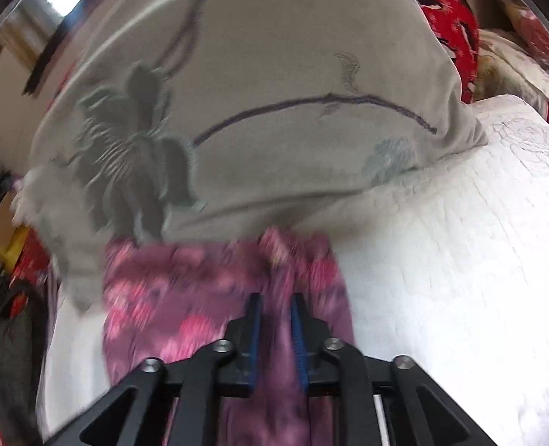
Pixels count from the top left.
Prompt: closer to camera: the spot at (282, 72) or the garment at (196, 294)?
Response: The spot at (282, 72), it seems.

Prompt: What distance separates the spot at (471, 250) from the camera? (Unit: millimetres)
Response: Maybe 106 mm.

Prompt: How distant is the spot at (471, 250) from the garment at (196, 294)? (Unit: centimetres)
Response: My estimate is 18.1 cm.

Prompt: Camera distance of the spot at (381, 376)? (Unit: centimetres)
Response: Somewhere near 6.2 cm.

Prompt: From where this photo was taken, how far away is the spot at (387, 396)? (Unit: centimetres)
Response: Approximately 5.8 cm.

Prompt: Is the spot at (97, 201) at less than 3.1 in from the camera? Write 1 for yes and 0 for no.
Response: 0

